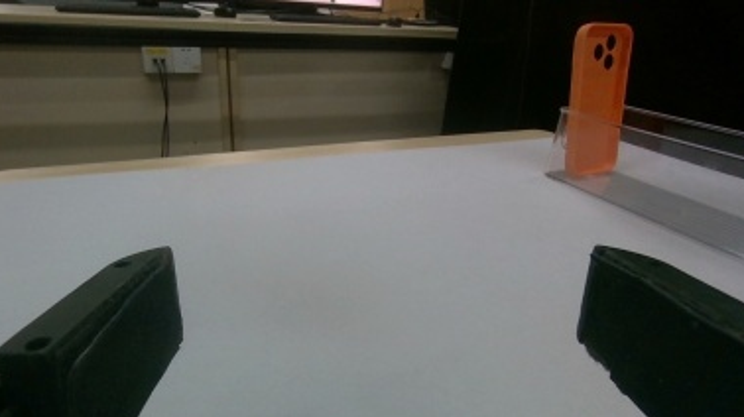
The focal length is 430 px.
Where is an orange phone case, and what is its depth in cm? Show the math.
Position in the image: (605, 38)
Edges: (587, 173), (605, 25)
Span in the image = sqrt((605 - 587)**2 + (173 - 25)**2) = 149 px
True span ~ 15.0 cm
Depth = focal length * true span / span in the image = 430 * 15.0 / 149 = 43.3 cm
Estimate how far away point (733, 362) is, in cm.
6.2
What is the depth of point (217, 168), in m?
0.422
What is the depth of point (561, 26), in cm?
127.8
